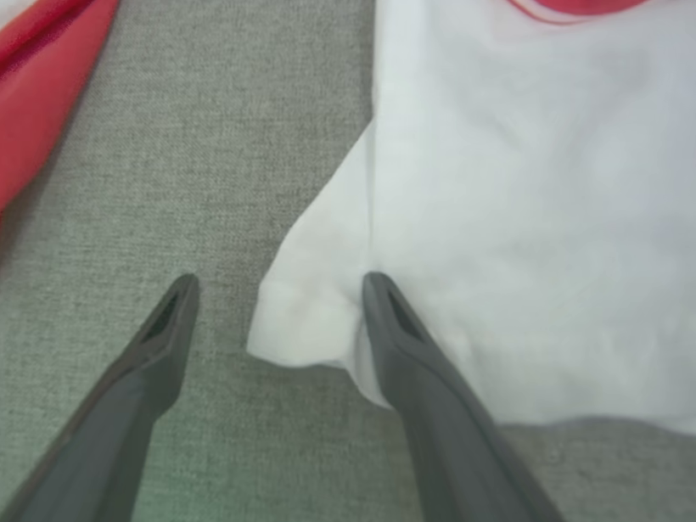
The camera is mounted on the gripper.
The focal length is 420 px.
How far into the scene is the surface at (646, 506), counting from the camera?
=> 10.0 cm
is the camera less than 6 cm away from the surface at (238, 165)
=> No
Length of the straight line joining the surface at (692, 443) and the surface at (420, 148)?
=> 9.6 cm
